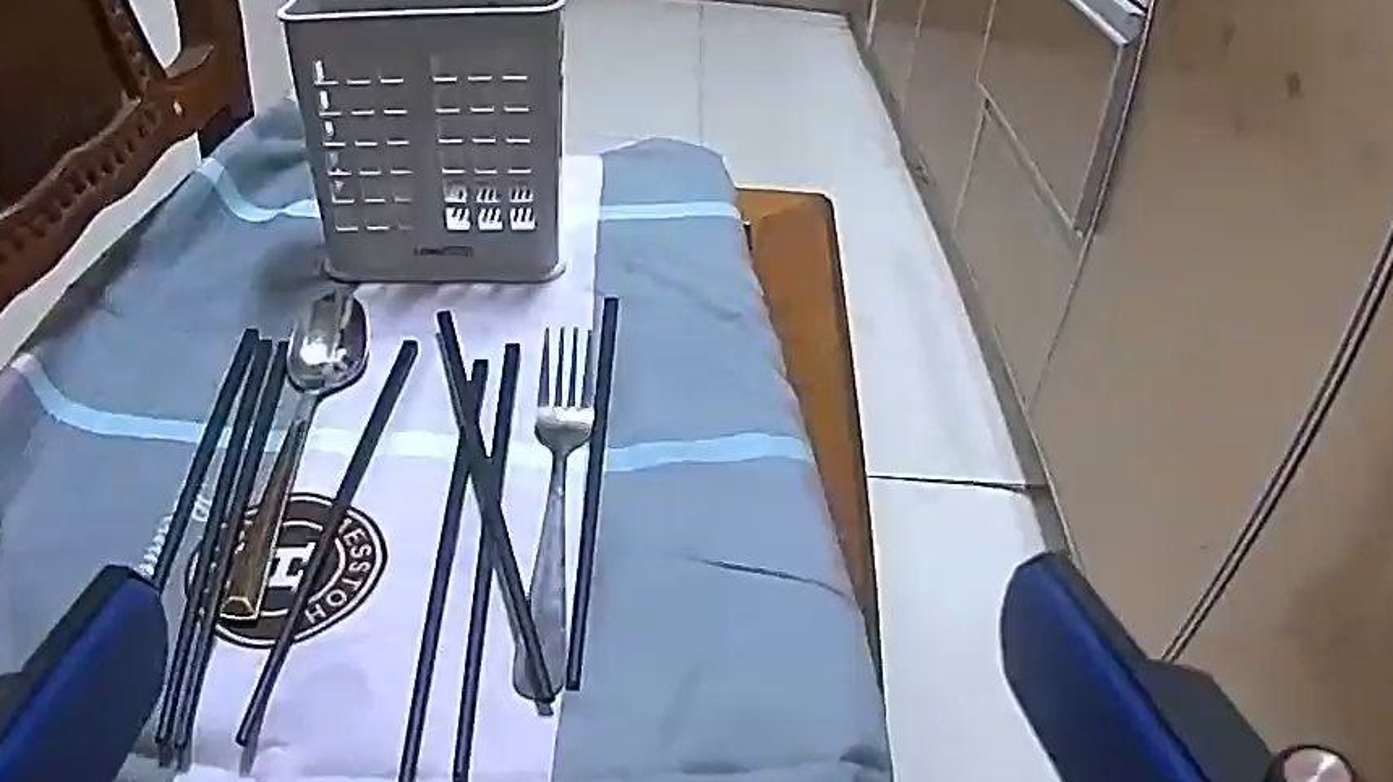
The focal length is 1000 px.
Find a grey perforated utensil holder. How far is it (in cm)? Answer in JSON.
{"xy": [436, 119], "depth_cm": 49.6}
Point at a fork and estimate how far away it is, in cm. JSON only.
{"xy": [561, 442], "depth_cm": 43.1}
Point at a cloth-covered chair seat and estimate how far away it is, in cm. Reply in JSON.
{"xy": [703, 580], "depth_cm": 35.6}
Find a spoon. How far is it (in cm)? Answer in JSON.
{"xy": [323, 361], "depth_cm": 46.9}
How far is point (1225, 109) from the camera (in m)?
0.640
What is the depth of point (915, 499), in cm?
99.8
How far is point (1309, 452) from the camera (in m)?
0.506
